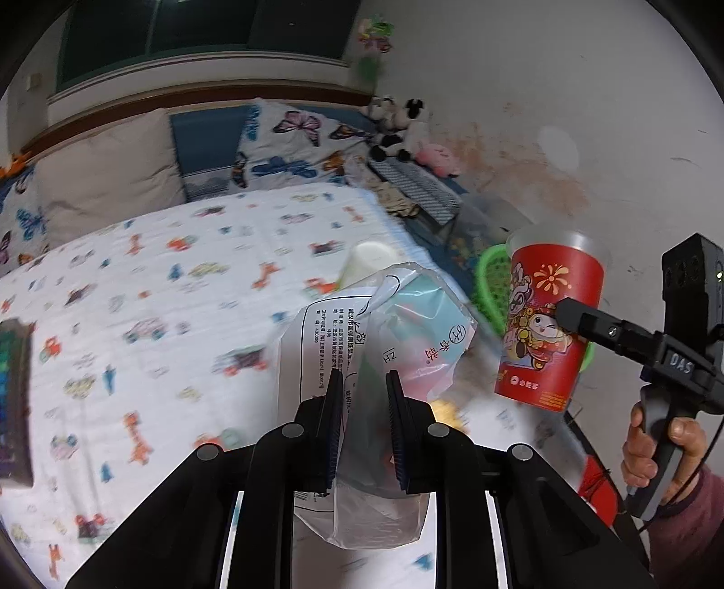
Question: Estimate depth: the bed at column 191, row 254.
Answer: ~12.7 in

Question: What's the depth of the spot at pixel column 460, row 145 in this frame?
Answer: ~42.6 in

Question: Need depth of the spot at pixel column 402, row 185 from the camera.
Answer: ~45.3 in

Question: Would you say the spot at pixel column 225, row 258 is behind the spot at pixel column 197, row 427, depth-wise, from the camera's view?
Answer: yes

